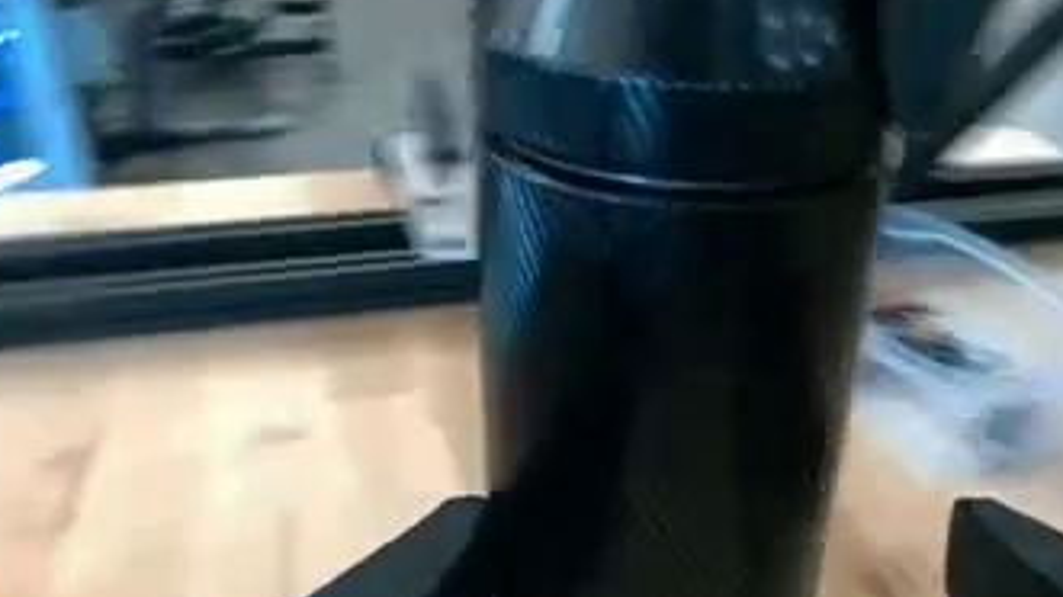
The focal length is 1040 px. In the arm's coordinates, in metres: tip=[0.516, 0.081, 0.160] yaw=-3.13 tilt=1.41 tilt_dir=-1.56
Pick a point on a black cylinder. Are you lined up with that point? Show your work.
Black cylinder: at (679, 104)
Where the gripper would land if lowered straight down: (723, 536)
Gap right in the picture: about -0.006 m
Gap up in the picture: about -0.009 m (as if seen from straight overhead; perspective puts the point's pixel above the landing spot)
Picture right, in the arm's axes = (cos(yaw), sin(yaw)) = (cos(-3.13), sin(-3.13)) = (-1.000, -0.012)
Picture up, in the arm's axes = (-sin(yaw), cos(yaw)) = (0.012, -1.000)
Move = gap right * picture right + gap up * picture up = -0.006 * (-1.000, -0.012) + (-0.009) * (0.012, -1.000) = (0.006, 0.009) m
New position = tip + move = (0.516, 0.081) + (0.006, 0.009) = (0.522, 0.090) m
Distance to move = sqrt(0.006^2 + 0.009^2) = 0.011 m
Lined up (within 0.02 m)? 0.011 < 0.02, so yes
